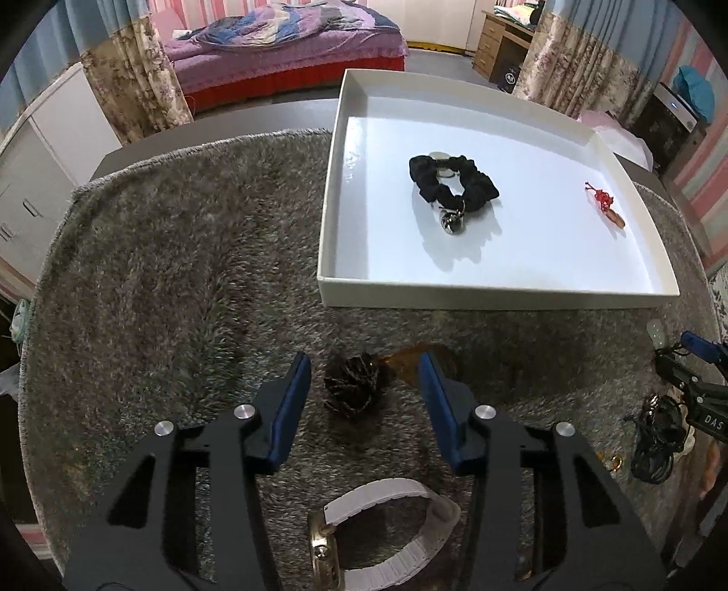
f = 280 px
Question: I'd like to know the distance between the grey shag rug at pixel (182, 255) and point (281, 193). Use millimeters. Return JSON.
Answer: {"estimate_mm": 83}

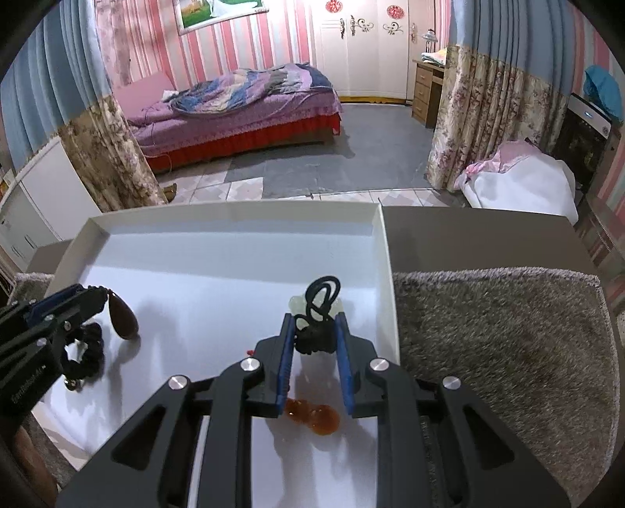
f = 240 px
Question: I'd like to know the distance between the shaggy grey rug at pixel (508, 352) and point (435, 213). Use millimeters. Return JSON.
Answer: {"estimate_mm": 147}

